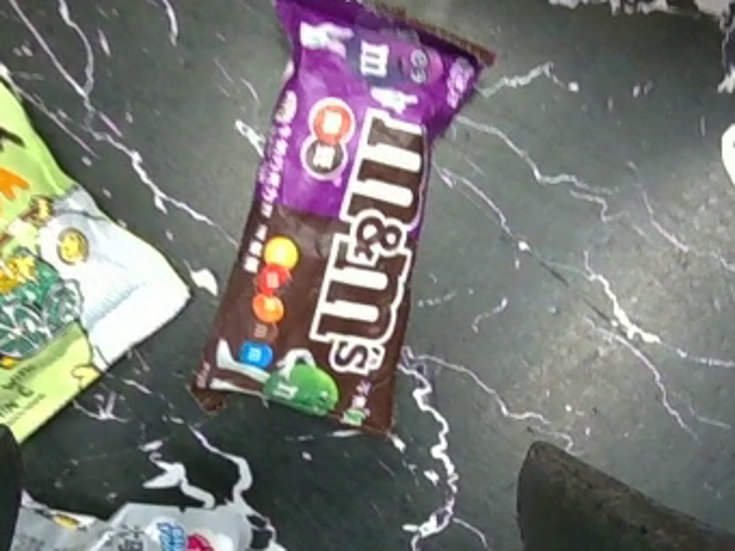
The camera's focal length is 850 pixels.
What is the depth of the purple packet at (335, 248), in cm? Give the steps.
Actual size ≈ 11.1 cm
Edge pixels: (302, 409), (386, 11)
Size in pixels = √((386 - 302)² + (409 - 11)²) = 407 px
Distance = focal length × actual size / size in pixels = 850 × 11.1 / 407 = 23.2 cm
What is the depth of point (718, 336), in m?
0.25
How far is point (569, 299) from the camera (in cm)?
25.1
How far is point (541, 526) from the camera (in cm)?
13.5
